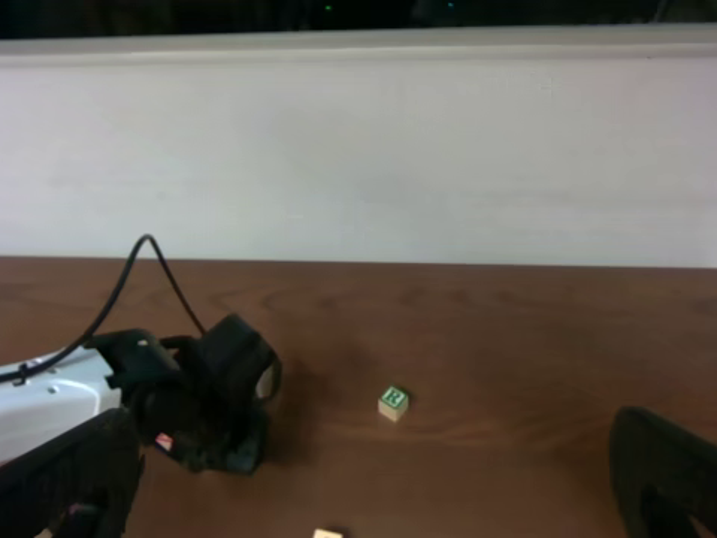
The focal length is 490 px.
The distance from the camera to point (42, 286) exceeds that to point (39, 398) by 57 cm.
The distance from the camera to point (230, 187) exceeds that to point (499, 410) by 19 cm.
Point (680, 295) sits 79 cm from the camera.
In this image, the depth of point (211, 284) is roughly 88 cm.
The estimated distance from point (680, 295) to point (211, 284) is 81 cm.
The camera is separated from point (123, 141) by 81 cm.
